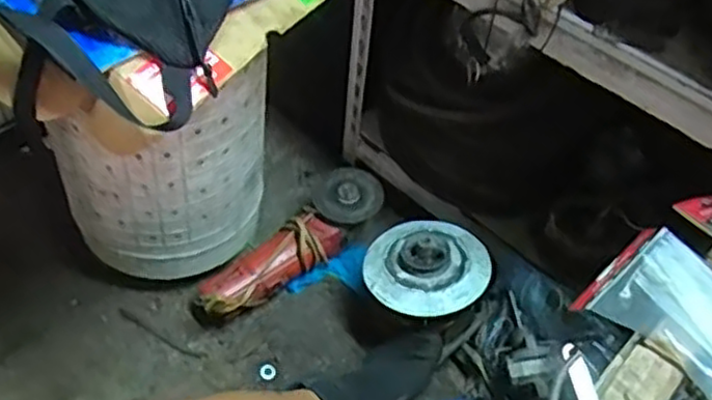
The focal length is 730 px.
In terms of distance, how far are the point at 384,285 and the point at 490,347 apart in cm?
15.9

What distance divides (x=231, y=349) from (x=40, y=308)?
0.265m

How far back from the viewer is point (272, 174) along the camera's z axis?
112.0 centimetres

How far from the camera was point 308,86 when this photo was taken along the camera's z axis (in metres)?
1.194

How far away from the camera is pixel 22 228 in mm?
1026

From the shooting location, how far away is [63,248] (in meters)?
1.046

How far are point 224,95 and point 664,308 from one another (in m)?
0.468

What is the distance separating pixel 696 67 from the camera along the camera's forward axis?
708 millimetres

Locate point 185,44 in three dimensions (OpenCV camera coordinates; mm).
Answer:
(-139, -127, 594)

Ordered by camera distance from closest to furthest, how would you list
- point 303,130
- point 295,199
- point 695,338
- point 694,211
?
point 695,338 < point 694,211 < point 295,199 < point 303,130

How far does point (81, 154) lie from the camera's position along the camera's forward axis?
0.779m

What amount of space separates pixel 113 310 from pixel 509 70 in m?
0.597

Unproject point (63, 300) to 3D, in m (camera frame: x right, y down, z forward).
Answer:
(-0.389, 0.133, 0.969)

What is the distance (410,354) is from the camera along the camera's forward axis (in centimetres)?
84.9

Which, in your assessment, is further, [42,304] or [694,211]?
[42,304]

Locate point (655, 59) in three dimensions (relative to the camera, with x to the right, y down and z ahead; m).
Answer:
(0.292, -0.137, 0.710)

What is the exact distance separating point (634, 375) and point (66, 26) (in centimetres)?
51.4

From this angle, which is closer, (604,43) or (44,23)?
(44,23)

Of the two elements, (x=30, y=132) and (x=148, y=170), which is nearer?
(x=148, y=170)

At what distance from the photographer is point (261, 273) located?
950mm

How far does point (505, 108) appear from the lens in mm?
943

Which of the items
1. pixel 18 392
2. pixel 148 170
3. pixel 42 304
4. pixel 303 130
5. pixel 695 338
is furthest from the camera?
pixel 303 130

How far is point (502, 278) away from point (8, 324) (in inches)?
25.15
